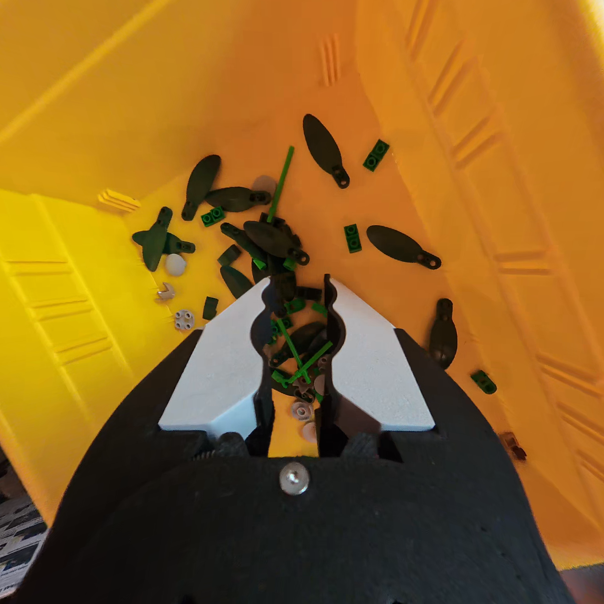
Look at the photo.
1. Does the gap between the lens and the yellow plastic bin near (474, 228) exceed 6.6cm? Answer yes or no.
Yes.
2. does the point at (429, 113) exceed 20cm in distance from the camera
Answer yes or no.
No.
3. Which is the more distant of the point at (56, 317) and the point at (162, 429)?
It's the point at (56, 317).
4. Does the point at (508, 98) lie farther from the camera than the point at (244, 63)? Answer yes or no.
No.
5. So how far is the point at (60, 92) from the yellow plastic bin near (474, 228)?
It's about 17.9cm.
